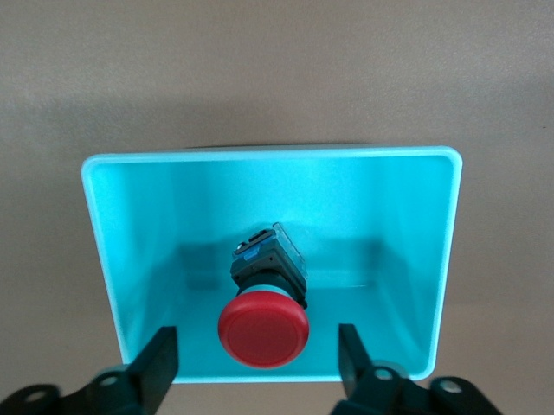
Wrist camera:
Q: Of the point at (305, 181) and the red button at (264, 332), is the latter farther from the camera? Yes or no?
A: no
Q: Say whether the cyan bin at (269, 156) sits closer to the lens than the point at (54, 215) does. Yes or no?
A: yes
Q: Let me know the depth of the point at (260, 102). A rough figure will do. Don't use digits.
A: one hundred eighty-three millimetres
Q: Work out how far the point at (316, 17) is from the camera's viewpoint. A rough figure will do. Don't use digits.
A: one hundred seventy millimetres
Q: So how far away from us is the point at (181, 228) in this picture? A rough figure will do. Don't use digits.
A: two hundred five millimetres
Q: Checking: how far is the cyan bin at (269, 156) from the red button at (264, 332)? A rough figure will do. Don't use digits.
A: seventy-one millimetres
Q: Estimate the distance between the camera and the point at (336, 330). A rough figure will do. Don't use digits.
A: one hundred eighty-two millimetres
